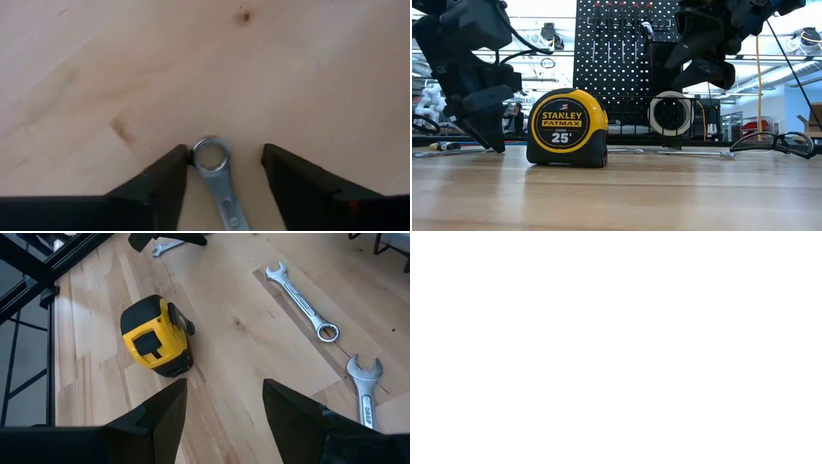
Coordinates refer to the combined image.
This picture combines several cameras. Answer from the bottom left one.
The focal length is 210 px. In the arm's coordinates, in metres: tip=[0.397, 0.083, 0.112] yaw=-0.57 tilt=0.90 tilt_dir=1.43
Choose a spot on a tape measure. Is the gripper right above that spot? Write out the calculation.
Tape measure: pixel (157, 343)
Where the gripper would land: (270, 413)
Error right in the image ≈ -0.088 m
Error up in the image ≈ 0.063 m
Image right, in the arm's axes = (cos(yaw), sin(yaw)) = (cos(-0.57), sin(-0.57)) = (0.842, -0.540)
Image up, in the arm's axes = (-sin(yaw), cos(yaw)) = (0.540, 0.842)
Move = error right × image right + error up × image up = -0.088 × (0.842, -0.540) + 0.063 × (0.540, 0.842) = (-0.040, 0.101) m
Target = tip + move = (0.397, 0.083) + (-0.040, 0.101) = (0.357, 0.184) m
Length of the move = √((-0.040)² + 0.101²) = 0.109 m
Lined up (within 0.02 m)? 0.109 ≥ 0.02, so no
